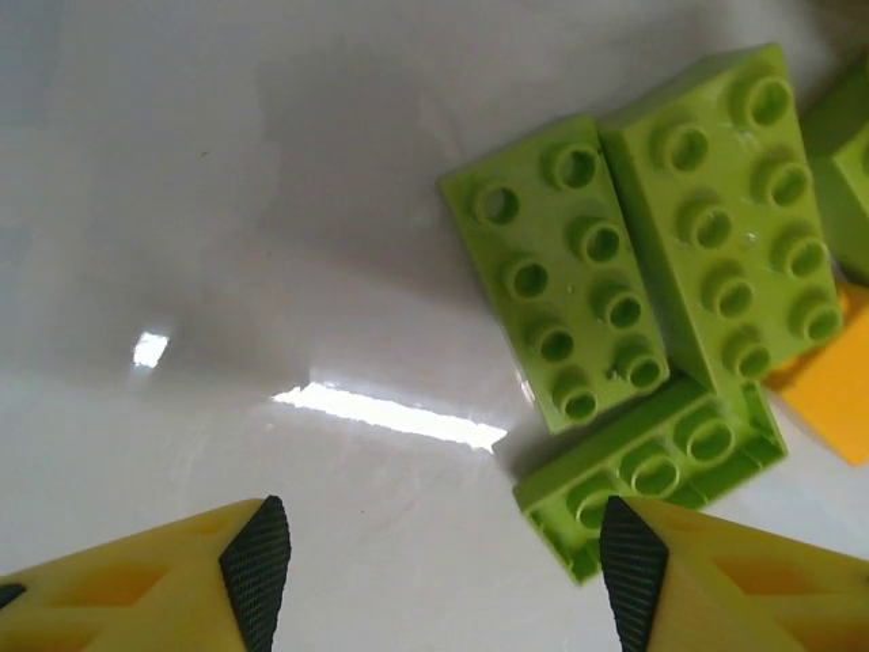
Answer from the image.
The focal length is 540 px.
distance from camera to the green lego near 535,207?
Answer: 105 mm
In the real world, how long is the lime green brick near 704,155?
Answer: 63 mm
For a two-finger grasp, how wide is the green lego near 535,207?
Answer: 30 mm
